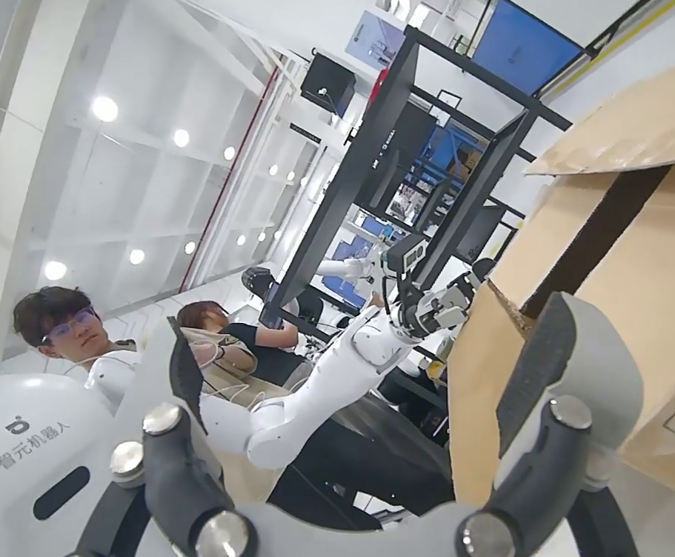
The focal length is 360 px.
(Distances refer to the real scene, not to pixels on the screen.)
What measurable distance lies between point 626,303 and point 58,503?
54.0 cm

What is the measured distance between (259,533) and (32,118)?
14.663 feet

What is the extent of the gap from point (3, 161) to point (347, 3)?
353.5cm

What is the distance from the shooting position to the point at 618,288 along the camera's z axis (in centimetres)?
19.1

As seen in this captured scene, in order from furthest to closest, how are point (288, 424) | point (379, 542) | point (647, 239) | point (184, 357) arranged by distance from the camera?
1. point (288, 424)
2. point (647, 239)
3. point (184, 357)
4. point (379, 542)

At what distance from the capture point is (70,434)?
439mm

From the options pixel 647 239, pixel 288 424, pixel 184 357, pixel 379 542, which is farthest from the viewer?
pixel 288 424

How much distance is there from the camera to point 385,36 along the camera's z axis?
3.579m

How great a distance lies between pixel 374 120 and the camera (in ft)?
2.919

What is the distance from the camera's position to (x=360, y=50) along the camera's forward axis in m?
3.647

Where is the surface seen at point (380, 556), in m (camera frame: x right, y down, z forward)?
(0.007, 0.045, 0.055)

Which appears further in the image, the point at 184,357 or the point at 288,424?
the point at 288,424

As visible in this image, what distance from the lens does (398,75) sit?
856mm

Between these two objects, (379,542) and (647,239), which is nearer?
(379,542)

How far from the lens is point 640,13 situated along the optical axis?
227.5 centimetres

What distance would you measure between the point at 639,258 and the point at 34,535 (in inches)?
22.00

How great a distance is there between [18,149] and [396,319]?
427.5cm

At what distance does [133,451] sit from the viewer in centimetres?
8.5

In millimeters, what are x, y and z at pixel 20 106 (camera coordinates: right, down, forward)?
(-2813, -1514, 3294)

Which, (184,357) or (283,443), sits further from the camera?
(283,443)

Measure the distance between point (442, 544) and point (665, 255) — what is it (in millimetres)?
200

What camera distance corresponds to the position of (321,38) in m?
3.664

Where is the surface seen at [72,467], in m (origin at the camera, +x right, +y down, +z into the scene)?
(-0.297, 0.214, 0.414)
